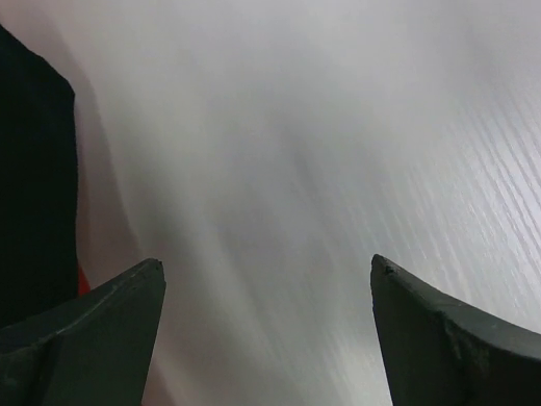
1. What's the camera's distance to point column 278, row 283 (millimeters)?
Somewhere near 187 mm.
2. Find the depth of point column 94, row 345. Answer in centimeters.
That's 8.8 cm.
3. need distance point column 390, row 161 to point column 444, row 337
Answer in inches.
Close to 4.3 in.
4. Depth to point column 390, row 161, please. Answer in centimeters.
It's roughly 18.2 cm from the lens.
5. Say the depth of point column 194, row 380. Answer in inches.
Looks like 7.5 in.
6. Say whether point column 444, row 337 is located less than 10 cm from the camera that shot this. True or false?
true
